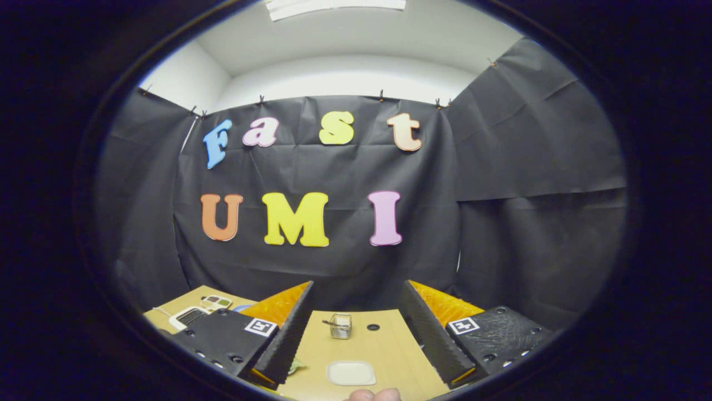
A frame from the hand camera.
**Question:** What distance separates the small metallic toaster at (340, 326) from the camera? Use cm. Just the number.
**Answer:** 51.5

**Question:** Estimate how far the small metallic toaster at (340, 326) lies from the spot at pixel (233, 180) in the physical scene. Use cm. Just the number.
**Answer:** 102.1

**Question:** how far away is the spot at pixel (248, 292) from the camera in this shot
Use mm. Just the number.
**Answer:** 785

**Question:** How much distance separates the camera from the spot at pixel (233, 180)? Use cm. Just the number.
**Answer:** 85.0

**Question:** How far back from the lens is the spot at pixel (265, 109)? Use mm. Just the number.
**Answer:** 890

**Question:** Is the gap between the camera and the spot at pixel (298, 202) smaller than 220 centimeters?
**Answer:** Yes

